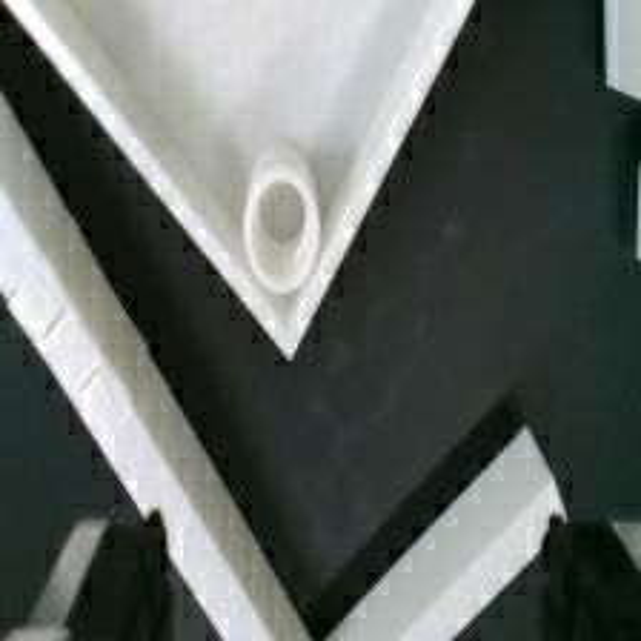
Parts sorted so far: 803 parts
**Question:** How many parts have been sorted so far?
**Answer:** 803 parts have been sorted so far.

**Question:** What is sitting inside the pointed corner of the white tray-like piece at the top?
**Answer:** A short white hollow cylinder

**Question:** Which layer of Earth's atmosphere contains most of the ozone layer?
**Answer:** The stratosphere

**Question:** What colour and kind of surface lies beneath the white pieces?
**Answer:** A plain, dark, nearly black surface

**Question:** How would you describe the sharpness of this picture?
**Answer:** It is somewhat soft and low in resolution, with blocky artifacts along the edges.

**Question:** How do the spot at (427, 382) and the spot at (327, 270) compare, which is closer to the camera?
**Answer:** the spot at (327, 270)

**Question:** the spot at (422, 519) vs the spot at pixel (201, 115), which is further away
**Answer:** the spot at (422, 519)

